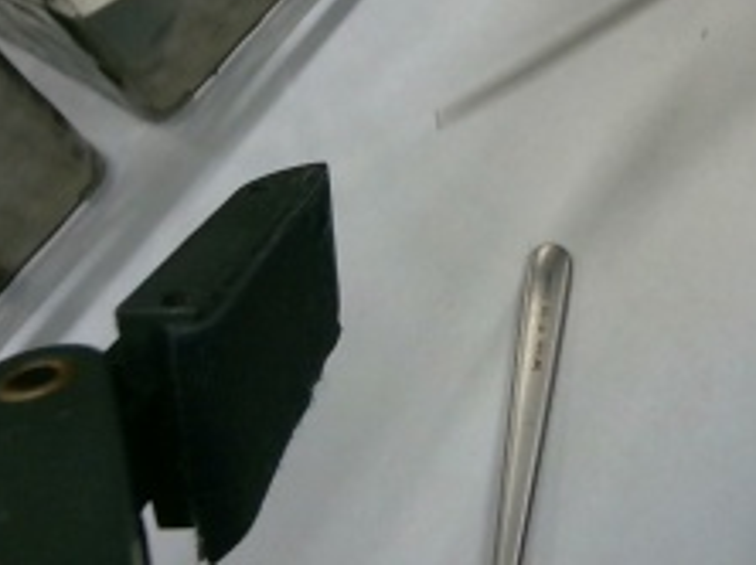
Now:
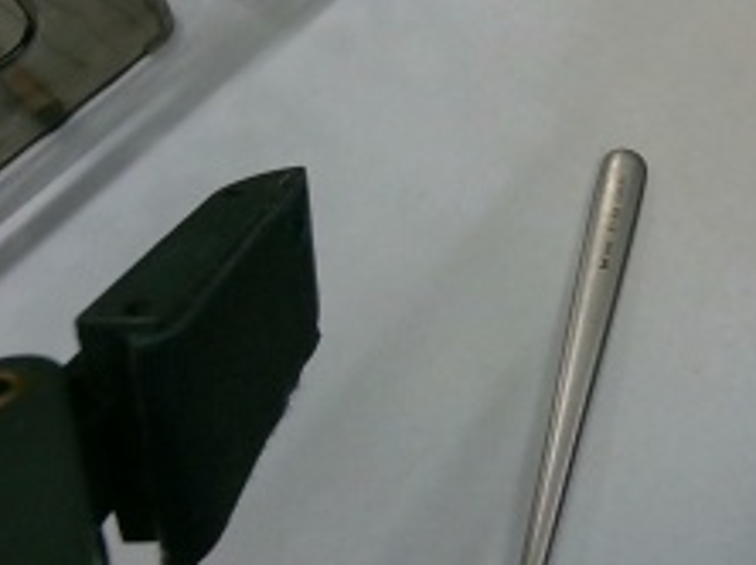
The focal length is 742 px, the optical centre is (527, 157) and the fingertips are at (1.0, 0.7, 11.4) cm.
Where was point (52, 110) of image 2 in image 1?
out of view
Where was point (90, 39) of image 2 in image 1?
[25, 197]
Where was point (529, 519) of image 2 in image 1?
out of view
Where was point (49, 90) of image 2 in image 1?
out of view
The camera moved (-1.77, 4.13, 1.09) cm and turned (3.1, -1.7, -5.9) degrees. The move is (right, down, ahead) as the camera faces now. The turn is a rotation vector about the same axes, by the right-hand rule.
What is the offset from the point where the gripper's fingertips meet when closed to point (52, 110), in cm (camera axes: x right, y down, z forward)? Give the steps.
In image 1: out of view, so can't triangulate
Depth by eye ≈ 19.5 cm
Right of the camera = (x - centre x) × depth / focal length = (52 - 527) × 19.5 / 742 = -12.5 cm
Down from the camera = (y - centre y) × depth / focal length = (110 - 157) × 19.5 / 742 = -1.2 cm
From the fingertips = (right, down, depth) - fingertips = (-12.5, -1.2, 19.5) - (1.0, 0.7, 11.4) = (-13.5, -1.9, 8.1) cm
Between the fingers? no
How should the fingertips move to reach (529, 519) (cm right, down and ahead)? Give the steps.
In image 1: out of view, so can't triangulate
Depth by eye ≈ 16.7 cm
Right of the camera = (x - centre x) × depth / focal length = (529 - 527) × 16.7 / 742 = 0.0 cm
Down from the camera = (y - centre y) × depth / focal length = (519 - 157) × 16.7 / 742 = 8.1 cm
From the fingertips = (right, down, depth) - fingertips = (0.0, 8.1, 16.7) - (1.0, 0.7, 11.4) = (-1.0, 7.4, 5.3) cm
Between the fingers? no
